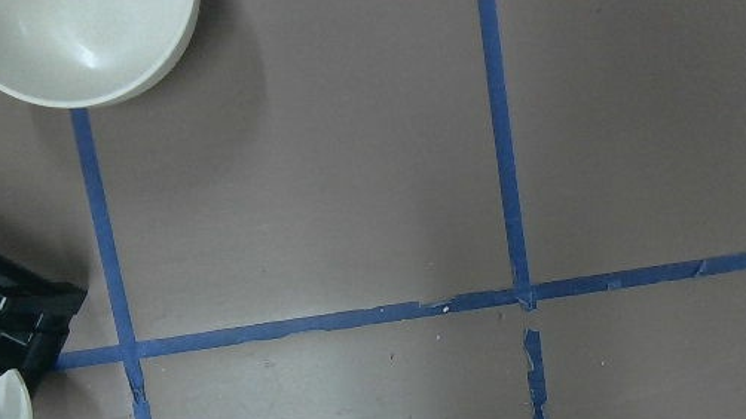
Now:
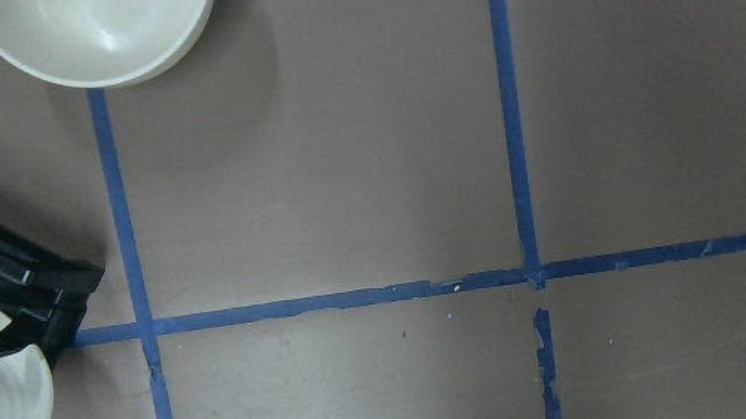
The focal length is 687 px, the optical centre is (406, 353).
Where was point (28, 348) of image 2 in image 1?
[8, 373]
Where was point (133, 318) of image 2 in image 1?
[116, 341]
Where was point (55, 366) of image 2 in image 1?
[37, 390]
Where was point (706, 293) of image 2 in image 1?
[701, 315]
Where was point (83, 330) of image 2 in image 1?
[66, 353]
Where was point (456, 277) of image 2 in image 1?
[445, 297]
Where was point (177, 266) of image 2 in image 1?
[160, 288]
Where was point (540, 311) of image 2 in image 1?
[530, 332]
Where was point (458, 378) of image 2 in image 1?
[447, 401]
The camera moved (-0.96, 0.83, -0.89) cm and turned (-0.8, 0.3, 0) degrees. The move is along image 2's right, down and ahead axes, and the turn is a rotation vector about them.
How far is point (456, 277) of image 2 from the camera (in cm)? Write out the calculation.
In image 1: (445, 297)
Lens distortion: small
Without the rotation = (445, 297) rotated by (0.8, -0.3, 0) degrees = (441, 287)
Shift in x = 441 - 456 = -15 px
Pixels from centre = 441 - 406 = 35 px
Depth = (focal length * move right - pixels from centre * move ahead) / shift = (687 * (-0.96) - 35 * (-0.89)) / (-15) = (-659.52 - (-31.15)) / (-15) = -628.37 / (-15) = 41.9 cm
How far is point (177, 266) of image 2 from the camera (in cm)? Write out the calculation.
In image 1: (160, 288)
Lens distortion: small
Without the rotation = (160, 288) rotated by (0.8, -0.3, 0) degrees = (156, 278)
Shift in x = 156 - 177 = -21 px
Pixels from centre = 156 - 406 = -250 px
Depth = (focal length * move right - pixels from centre * move ahead) / shift = (687 * (-0.96) - (-250) * (-0.89)) / (-21) = (-659.52 - 222.5) / (-21) = -882.02 / (-21) = 42.0 cm
